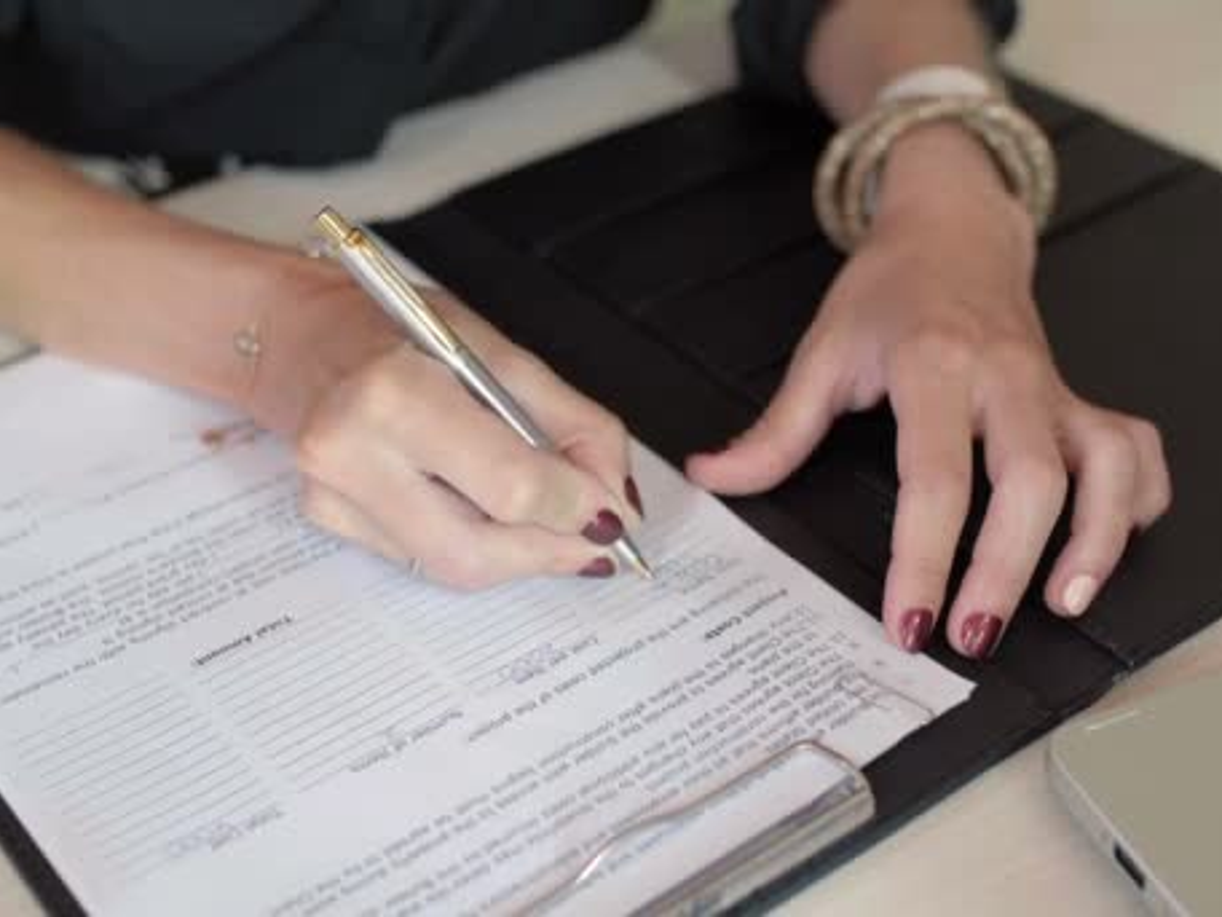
The depth of the silver ballpoint pen at [438, 339] is 22.4 inches.
Based on the photo, the length of the silver ballpoint pen at [438, 339] is estimated at 5.0 inches.
The pearl bracelet at [901, 119] sits 27.5 inches from the camera.
The real-world width of the pearl bracelet at [901, 119] is close to 2.9 inches.
For the silver ballpoint pen at [438, 339], the width is 0.3 inches.
